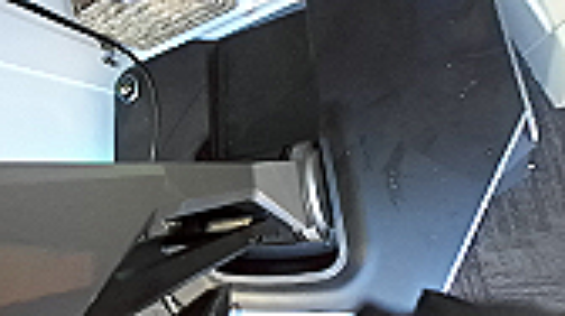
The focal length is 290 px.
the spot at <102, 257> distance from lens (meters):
0.12
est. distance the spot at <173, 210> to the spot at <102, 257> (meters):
0.05
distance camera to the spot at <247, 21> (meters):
0.70
